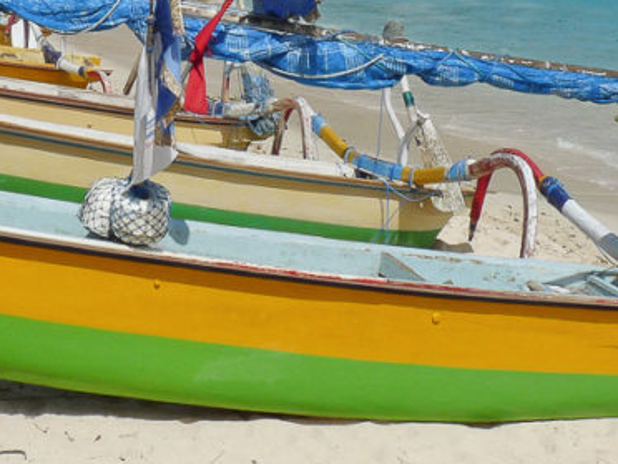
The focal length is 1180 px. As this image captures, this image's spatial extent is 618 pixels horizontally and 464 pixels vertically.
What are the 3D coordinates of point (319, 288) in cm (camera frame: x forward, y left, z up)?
(598, -5, -28)

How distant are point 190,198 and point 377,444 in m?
3.14

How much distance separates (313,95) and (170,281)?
1288cm

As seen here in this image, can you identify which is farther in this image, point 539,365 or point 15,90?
point 15,90

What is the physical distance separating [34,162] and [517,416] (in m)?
4.21

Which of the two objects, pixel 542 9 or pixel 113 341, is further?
pixel 542 9

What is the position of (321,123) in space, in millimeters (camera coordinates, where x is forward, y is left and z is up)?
(10330, -103, 954)

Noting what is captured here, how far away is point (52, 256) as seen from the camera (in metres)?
5.65

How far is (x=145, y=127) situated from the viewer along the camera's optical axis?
583 centimetres

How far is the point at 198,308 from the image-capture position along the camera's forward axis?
5908 millimetres

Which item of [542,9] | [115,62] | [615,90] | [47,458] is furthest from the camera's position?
[542,9]

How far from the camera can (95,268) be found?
5715 mm

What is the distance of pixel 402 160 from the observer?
31.2 feet

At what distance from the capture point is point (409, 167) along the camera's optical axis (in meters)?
9.31

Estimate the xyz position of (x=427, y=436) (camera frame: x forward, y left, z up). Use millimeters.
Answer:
(6530, -624, -1080)

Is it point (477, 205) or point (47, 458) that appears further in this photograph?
point (477, 205)

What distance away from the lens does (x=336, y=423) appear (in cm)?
654

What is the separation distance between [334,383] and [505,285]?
130cm

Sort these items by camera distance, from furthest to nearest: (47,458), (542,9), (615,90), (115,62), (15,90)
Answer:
(542,9) → (115,62) → (15,90) → (615,90) → (47,458)

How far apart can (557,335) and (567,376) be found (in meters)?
0.29

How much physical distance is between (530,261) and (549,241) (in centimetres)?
344

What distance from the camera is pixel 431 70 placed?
7923 millimetres

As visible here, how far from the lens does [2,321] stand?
5.80 meters
